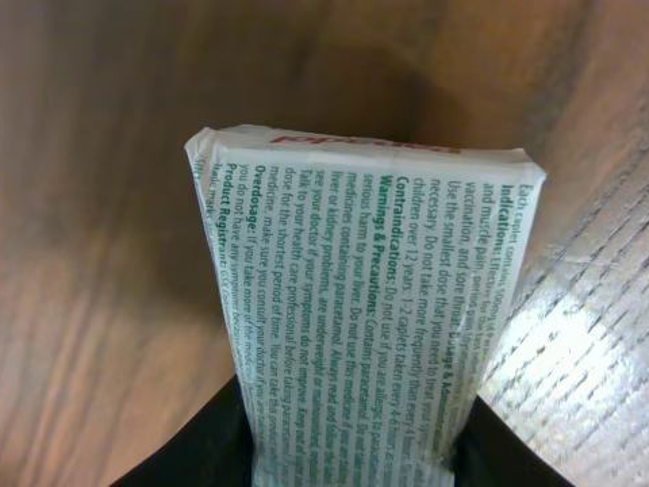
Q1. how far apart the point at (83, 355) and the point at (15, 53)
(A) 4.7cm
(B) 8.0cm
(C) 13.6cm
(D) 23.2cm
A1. (B)

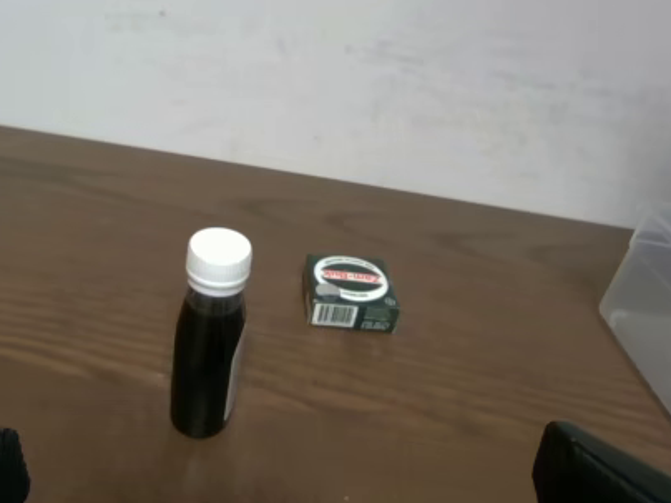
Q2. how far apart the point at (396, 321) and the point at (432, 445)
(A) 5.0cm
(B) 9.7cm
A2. (B)

